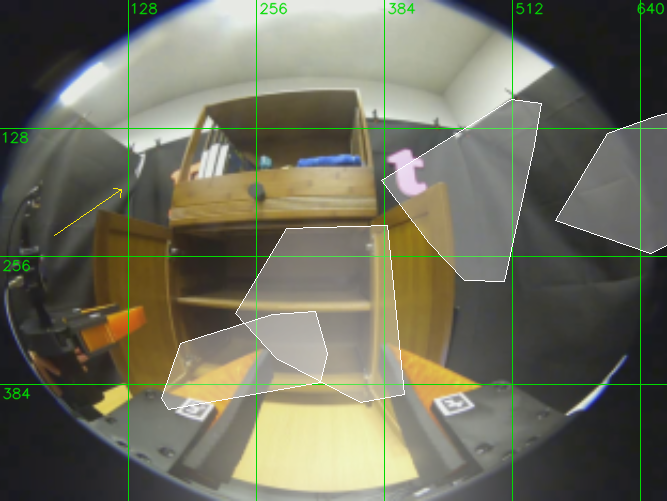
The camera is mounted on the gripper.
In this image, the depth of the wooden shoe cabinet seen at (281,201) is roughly 50.9 cm.
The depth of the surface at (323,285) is 87.4 cm.
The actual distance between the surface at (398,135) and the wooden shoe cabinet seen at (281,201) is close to 93.9 cm.
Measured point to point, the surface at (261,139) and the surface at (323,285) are 81.2 cm apart.
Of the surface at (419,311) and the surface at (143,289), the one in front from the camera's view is the surface at (419,311).
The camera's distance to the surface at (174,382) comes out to 38.4 cm.
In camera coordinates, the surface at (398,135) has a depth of 105.0 cm.
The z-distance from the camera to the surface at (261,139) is 88.7 cm.
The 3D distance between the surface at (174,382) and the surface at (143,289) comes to 31.1 cm.
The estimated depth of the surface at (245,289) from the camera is 78.5 cm.
